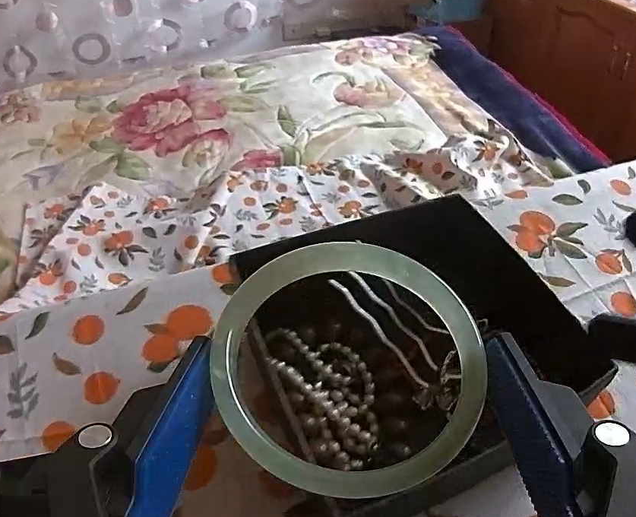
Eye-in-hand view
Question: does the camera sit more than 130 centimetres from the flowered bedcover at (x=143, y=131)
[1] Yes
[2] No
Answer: [2]

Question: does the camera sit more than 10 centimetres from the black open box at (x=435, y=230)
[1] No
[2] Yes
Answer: [2]

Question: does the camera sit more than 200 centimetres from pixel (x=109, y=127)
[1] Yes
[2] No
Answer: [2]

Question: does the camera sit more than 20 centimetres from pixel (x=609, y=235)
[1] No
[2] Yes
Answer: [2]

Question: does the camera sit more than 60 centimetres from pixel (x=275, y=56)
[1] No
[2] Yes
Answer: [2]

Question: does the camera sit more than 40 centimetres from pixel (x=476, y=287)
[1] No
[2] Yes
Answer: [1]

